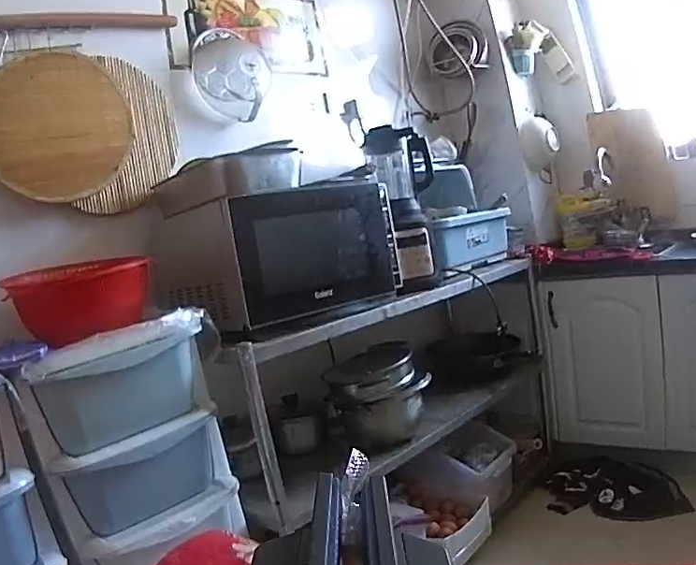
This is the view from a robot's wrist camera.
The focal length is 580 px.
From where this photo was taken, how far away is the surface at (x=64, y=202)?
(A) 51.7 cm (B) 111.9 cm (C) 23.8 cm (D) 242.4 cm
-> B
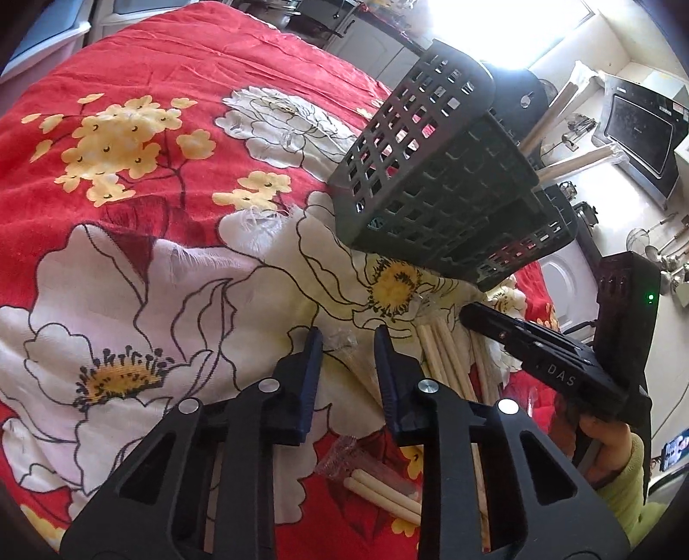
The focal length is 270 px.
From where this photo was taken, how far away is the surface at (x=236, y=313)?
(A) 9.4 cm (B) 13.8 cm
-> A
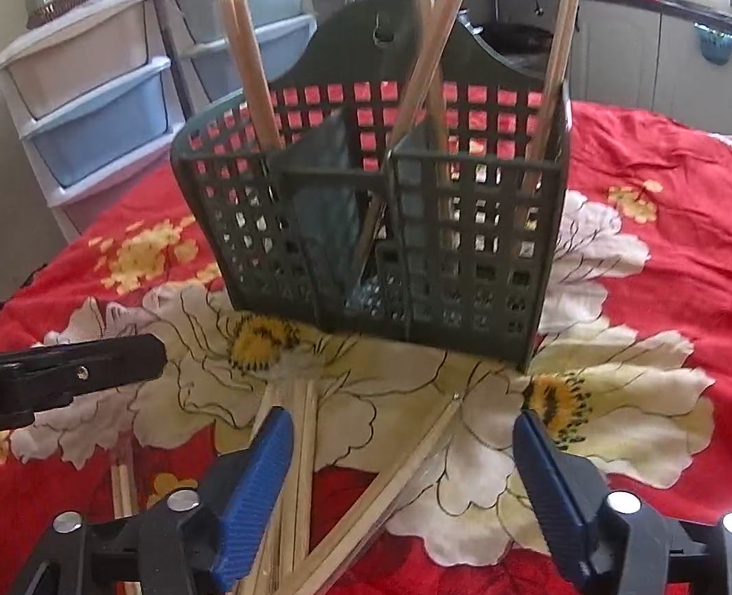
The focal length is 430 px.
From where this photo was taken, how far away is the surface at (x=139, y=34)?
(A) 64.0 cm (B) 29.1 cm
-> A
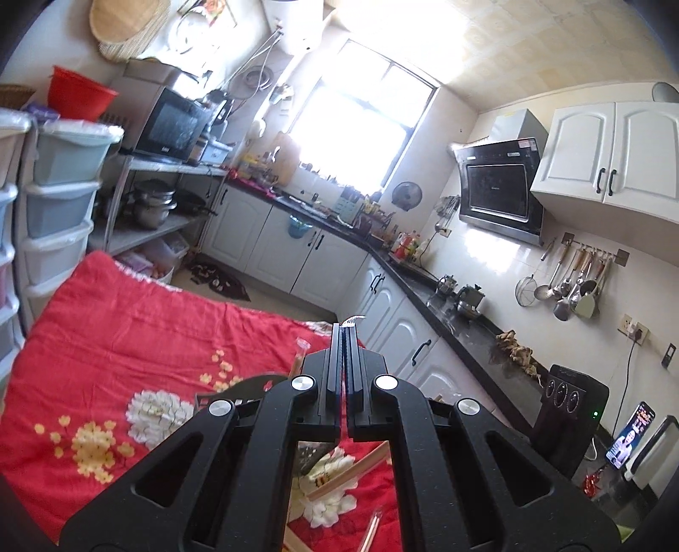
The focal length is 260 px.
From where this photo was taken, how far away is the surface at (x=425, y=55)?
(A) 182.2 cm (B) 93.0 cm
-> A
